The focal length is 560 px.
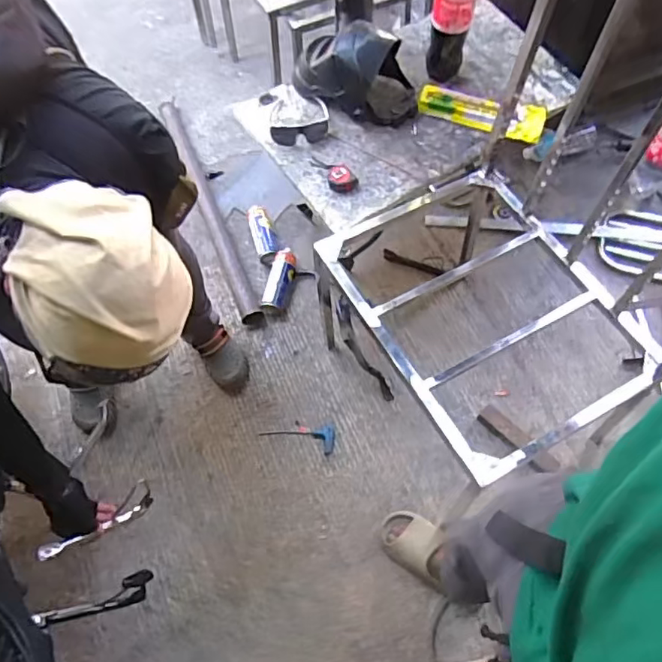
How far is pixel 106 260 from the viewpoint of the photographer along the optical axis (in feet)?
1.979

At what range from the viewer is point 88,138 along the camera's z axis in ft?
2.400

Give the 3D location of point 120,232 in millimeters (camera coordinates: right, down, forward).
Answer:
(-237, -107, 651)

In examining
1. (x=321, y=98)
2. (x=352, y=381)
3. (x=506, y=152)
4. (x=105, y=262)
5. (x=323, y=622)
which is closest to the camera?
(x=105, y=262)

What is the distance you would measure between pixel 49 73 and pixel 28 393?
3.988 ft

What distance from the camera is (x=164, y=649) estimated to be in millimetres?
1303

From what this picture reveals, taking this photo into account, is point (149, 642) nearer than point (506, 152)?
Yes

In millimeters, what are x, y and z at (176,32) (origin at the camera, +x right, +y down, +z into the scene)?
(-662, -1274, 2543)

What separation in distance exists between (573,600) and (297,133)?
1272 mm

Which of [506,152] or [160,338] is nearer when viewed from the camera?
[160,338]

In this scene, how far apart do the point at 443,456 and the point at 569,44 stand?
1.470 m

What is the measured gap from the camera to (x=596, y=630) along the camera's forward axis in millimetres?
353

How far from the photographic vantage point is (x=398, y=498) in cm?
145.2

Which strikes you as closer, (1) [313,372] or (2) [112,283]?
(2) [112,283]

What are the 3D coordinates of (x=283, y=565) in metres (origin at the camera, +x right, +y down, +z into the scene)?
(-0.119, 0.603, 1.382)

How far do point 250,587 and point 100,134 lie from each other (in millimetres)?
1083

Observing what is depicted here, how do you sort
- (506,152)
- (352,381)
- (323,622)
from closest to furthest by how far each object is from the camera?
1. (323,622)
2. (352,381)
3. (506,152)

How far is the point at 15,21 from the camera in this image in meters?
0.687

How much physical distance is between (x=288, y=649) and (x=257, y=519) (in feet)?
1.049

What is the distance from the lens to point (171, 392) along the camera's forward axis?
163.1 cm

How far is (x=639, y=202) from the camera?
1.942m

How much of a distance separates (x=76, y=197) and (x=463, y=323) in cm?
130.2

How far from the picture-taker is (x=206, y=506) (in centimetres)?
146.7
